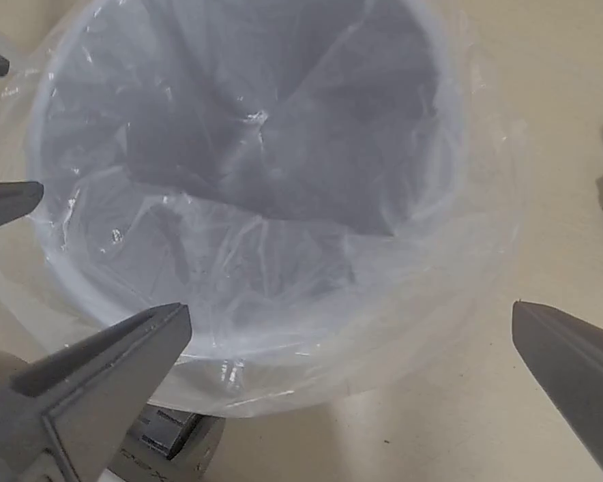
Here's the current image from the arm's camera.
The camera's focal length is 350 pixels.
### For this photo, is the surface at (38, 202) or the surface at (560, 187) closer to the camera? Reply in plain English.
The surface at (38, 202) and the surface at (560, 187) differ in depth, and the closer of them is the surface at (38, 202).

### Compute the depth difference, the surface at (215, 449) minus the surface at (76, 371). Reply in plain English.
Taking the surface at (76, 371) as the reference, the surface at (215, 449) is farther away by 13.2 inches.

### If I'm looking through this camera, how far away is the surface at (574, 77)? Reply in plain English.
The depth of the surface at (574, 77) is 13.2 inches.

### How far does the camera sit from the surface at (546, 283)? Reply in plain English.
The camera depth at the surface at (546, 283) is 13.5 inches.

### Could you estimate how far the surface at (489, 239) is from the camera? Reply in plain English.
The surface at (489, 239) sits 13.9 inches from the camera.

